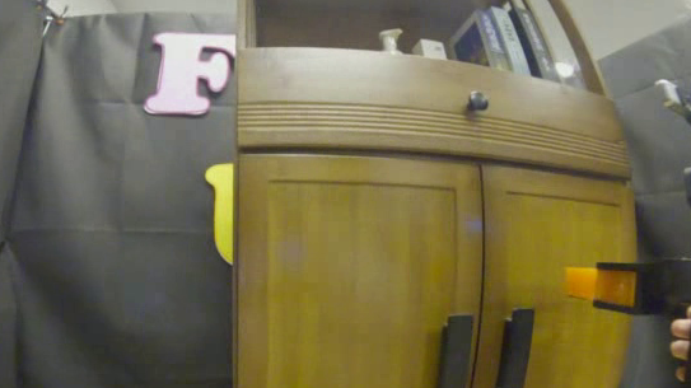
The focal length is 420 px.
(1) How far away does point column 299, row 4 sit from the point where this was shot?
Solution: 88.2 cm
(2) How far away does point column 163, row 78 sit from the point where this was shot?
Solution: 102.1 cm
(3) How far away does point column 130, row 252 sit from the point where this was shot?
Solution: 83.9 cm
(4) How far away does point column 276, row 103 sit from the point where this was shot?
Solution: 44.6 cm
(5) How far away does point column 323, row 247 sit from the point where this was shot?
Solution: 42.4 cm
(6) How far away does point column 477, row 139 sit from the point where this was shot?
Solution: 48.9 cm
